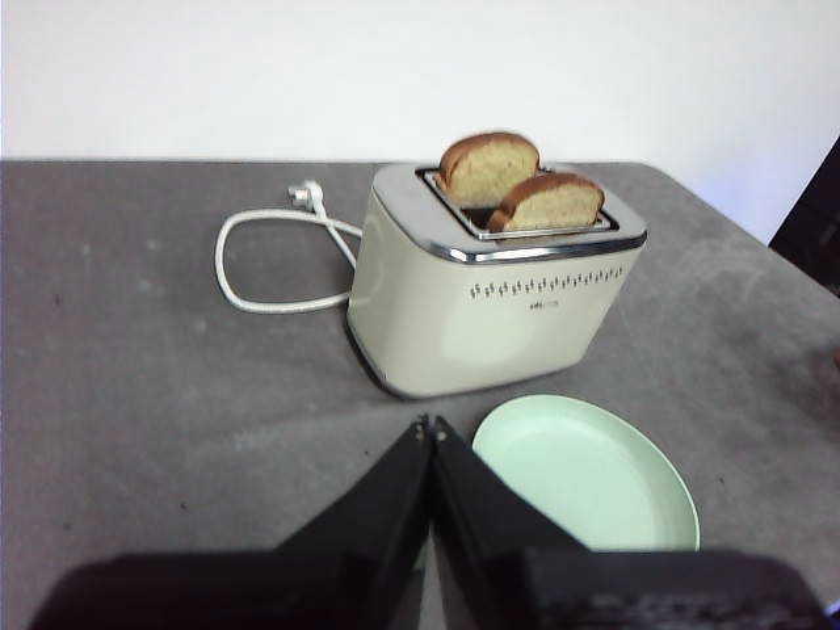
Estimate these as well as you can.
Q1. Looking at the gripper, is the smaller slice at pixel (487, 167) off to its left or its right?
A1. right

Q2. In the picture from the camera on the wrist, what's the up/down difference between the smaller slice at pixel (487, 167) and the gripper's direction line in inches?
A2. up by 0.4 in

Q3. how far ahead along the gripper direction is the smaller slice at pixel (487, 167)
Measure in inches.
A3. 16.8 in

